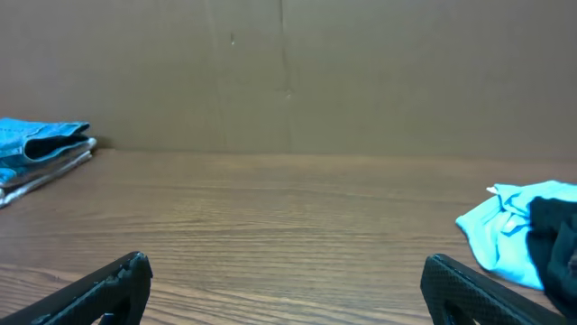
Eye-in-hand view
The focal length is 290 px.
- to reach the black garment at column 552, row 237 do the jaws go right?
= Yes.
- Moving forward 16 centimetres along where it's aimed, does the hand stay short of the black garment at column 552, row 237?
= Yes.
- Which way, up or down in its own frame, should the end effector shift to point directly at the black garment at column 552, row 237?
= Down.
